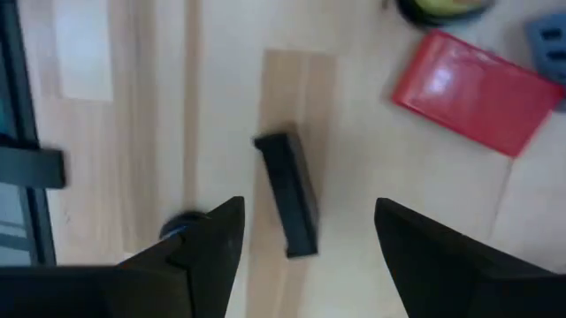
To tow the red block located at <478, 93> toward the nearer side edge of the picture, do you pull it left?
=> No
Explaining to a person looking back at the camera: is the red block located at <478, 93> on their left or right relative to the black bar?
=> Left
